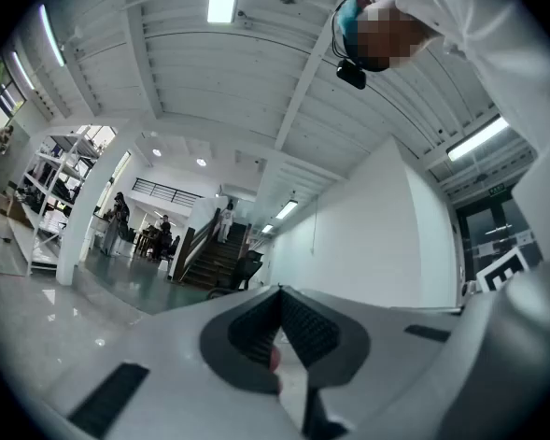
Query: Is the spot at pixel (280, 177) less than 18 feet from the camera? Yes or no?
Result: Yes.
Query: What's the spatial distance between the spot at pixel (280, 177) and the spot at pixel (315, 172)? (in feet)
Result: Roughly 2.3 feet.
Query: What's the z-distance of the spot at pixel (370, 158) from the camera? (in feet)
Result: Roughly 5.4 feet.
